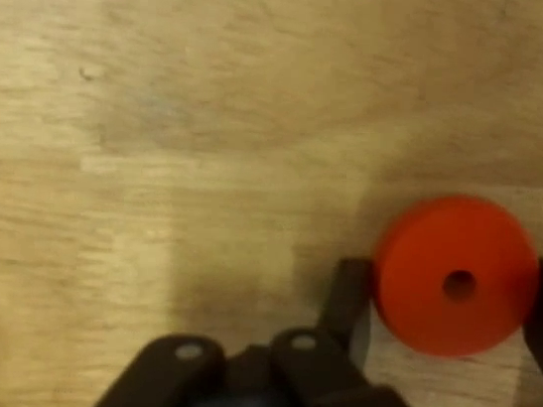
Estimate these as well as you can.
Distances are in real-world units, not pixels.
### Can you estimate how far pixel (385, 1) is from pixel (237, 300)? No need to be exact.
72 mm

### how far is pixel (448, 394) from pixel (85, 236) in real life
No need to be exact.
92 mm

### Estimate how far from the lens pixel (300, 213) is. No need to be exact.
158 mm

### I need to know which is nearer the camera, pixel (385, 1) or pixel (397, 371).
pixel (385, 1)

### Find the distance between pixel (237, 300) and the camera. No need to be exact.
164 mm

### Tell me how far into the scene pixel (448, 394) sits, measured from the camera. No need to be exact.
172 mm

